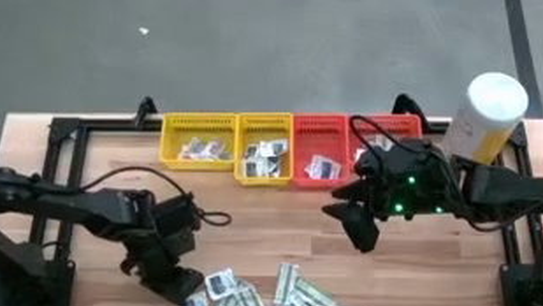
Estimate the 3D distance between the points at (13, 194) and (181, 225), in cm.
27.5
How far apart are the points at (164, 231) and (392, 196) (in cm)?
36.6
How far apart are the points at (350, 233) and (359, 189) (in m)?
0.12
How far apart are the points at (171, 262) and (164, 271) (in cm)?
2.1
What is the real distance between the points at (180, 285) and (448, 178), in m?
0.46
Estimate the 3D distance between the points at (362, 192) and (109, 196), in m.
0.40
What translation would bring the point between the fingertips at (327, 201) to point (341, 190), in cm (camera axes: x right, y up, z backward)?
2.3, 1.7, 0.2
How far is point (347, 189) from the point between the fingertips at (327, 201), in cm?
3.8
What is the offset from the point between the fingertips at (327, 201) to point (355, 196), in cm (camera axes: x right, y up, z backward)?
4.6, 0.9, 0.4
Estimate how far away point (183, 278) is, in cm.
93.3
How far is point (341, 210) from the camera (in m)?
0.88
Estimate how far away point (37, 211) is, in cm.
74.9
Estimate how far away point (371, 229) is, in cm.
83.5
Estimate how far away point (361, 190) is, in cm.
91.6
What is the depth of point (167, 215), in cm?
89.6
